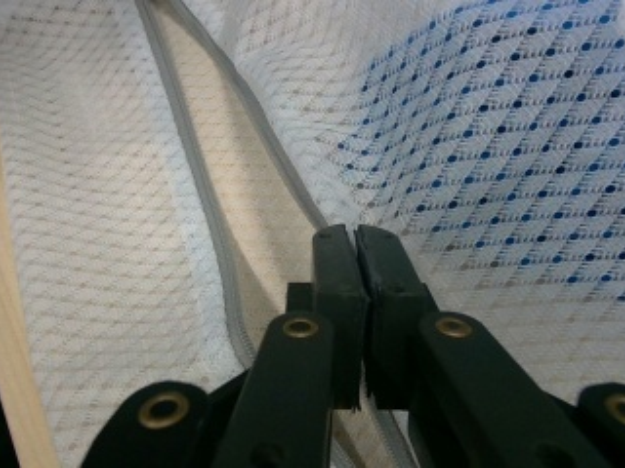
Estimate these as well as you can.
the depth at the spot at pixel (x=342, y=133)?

~6.6 inches.

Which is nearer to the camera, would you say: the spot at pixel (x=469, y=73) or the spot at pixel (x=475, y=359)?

The spot at pixel (x=475, y=359).

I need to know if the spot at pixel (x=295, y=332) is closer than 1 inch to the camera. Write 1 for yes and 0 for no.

0

